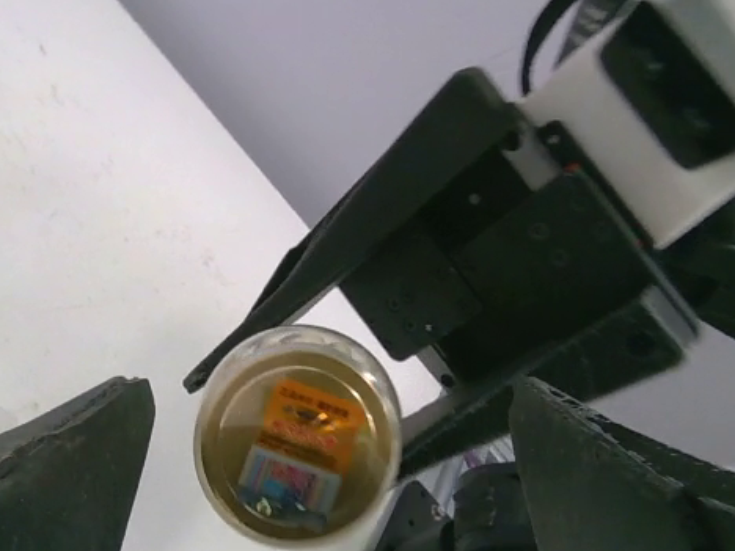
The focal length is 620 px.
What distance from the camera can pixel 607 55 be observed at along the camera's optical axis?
16.8 cm

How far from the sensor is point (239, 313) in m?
0.52

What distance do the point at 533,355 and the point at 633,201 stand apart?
0.173ft

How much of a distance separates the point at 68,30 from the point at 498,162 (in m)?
0.53

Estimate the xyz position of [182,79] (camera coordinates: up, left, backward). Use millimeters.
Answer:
(216, 205, -682)

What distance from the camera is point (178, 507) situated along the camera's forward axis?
371 millimetres

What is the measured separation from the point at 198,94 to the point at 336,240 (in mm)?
609

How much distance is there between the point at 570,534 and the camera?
109 mm

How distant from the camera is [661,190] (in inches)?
7.03

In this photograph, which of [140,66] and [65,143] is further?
[140,66]

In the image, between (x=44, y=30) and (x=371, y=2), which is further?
(x=371, y=2)

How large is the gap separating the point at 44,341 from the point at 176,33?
0.47 meters

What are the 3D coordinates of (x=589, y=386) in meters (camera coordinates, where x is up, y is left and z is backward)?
(-0.032, -0.063, -0.176)

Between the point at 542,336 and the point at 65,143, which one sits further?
the point at 65,143

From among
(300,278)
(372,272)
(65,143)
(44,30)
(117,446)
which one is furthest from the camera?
(44,30)

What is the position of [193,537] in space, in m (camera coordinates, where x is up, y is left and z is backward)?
(-0.164, 0.108, -0.368)

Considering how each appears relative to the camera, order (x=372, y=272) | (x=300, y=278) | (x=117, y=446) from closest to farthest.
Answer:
1. (x=117, y=446)
2. (x=300, y=278)
3. (x=372, y=272)

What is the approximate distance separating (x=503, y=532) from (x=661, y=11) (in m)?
0.33

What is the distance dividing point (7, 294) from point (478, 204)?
310 mm

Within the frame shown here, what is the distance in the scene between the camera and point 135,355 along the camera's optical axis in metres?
0.42

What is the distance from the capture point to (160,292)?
1.539 feet

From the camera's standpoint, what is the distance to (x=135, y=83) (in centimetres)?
60.8

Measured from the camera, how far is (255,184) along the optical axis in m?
0.66
